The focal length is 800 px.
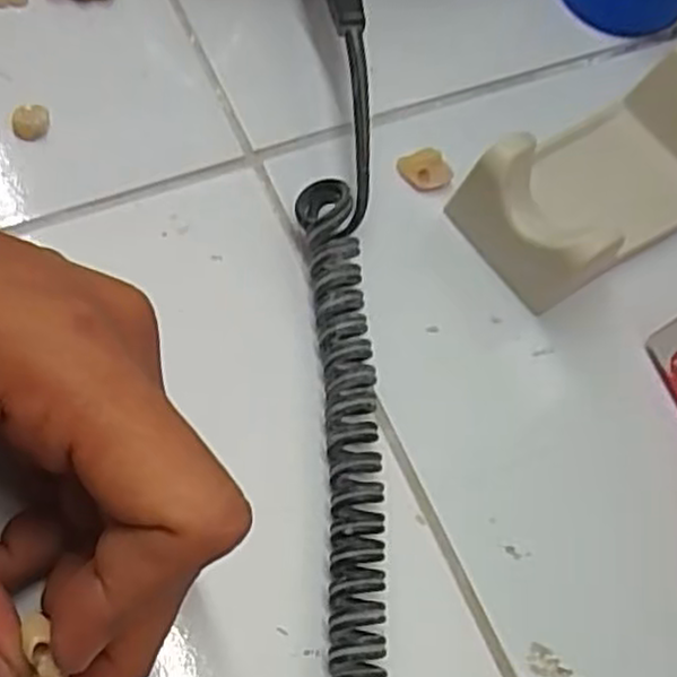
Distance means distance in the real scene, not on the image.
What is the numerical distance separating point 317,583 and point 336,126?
155mm

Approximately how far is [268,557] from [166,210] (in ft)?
0.375

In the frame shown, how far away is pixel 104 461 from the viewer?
146 millimetres

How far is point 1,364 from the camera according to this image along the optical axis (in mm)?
144

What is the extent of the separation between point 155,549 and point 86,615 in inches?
0.86

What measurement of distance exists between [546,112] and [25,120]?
0.183 metres

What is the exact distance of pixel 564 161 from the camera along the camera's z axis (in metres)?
0.301

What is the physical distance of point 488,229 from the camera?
0.878ft

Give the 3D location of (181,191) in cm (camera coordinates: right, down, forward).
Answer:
(-5.3, -4.6, 26.2)

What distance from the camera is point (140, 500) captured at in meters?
0.146

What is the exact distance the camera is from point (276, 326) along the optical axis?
0.824 ft

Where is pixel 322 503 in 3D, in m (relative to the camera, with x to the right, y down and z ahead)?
(-0.006, 0.049, 0.233)

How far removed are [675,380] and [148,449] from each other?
0.594 feet

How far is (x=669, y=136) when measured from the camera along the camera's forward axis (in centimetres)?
30.2

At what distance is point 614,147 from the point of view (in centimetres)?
30.4

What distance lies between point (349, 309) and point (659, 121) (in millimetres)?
127

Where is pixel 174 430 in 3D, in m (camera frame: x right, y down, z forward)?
(-0.033, 0.019, 0.154)

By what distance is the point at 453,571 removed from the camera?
0.236 m
